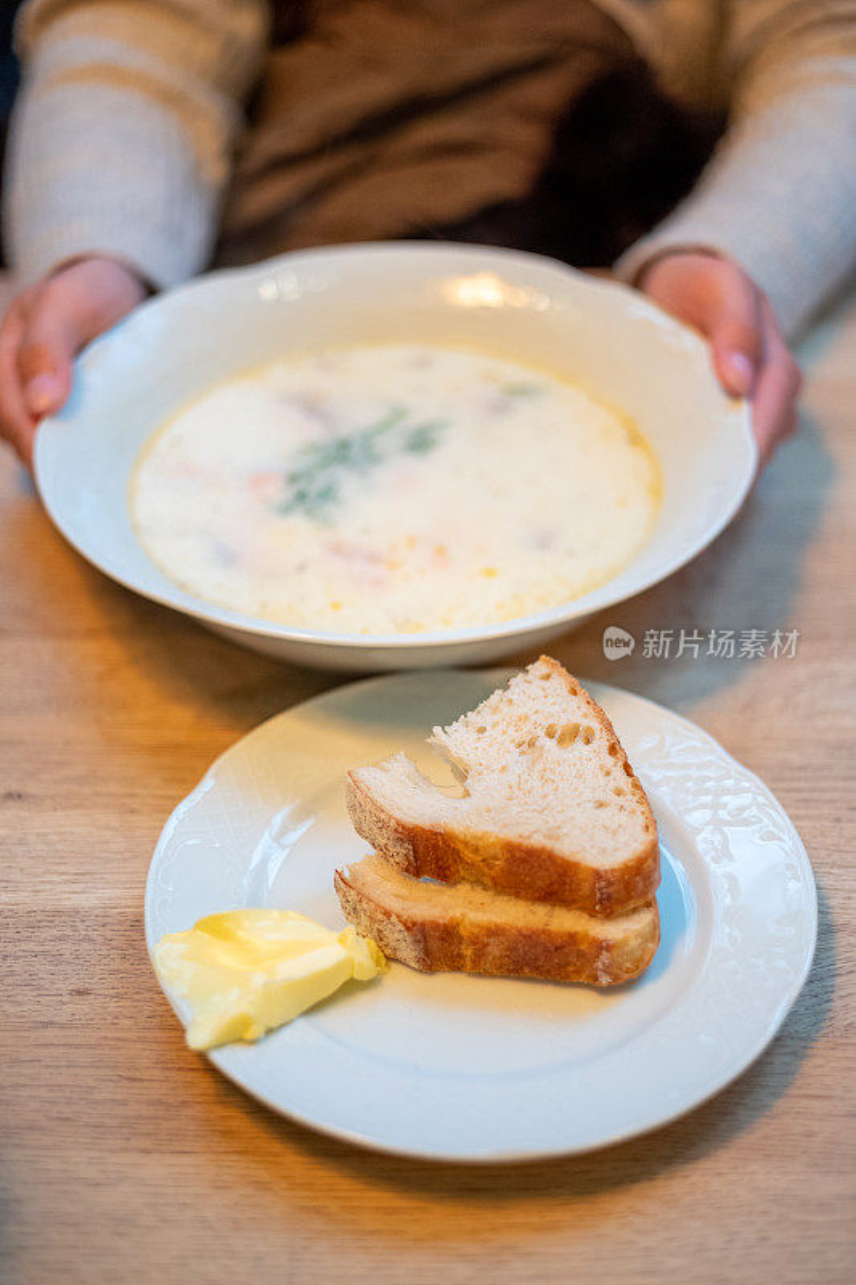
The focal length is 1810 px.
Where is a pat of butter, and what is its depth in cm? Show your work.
Position in the image: (257, 970)
Opposite edges: (166, 985), (379, 951)
Size in the image = sqrt((379 - 166)^2 + (985 - 951)^2) = 216 px
Real size ≈ 5.7 cm
Distance = focal length * real size / size in the image = 1810 * 5.7 / 216 = 47.8 cm
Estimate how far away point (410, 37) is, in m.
0.83
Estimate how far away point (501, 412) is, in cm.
66.9
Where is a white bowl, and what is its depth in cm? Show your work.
Position in the image: (368, 315)
Opposite edges: (45, 421), (739, 402)
Size in the image = sqrt((739 - 45)^2 + (421 - 402)^2) = 694 px
Real size ≈ 25.6 cm
Distance = focal length * real size / size in the image = 1810 * 25.6 / 694 = 66.8 cm
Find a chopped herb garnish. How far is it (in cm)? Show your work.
Position in the image: (352, 458)
Opposite edges: (277, 505), (445, 420)
Size in the image = sqrt((445 - 277)^2 + (505 - 420)^2) = 188 px
Real size ≈ 6.8 cm
Distance = focal length * real size / size in the image = 1810 * 6.8 / 188 = 65.5 cm
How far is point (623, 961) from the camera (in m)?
0.48
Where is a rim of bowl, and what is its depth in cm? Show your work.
Position in the image: (452, 633)
Opposite edges: (34, 460), (754, 466)
Size in the image = sqrt((754 - 34)^2 + (466 - 460)^2) = 720 px
Real size ≈ 21.4 cm
Distance = focal length * real size / size in the image = 1810 * 21.4 / 720 = 53.8 cm
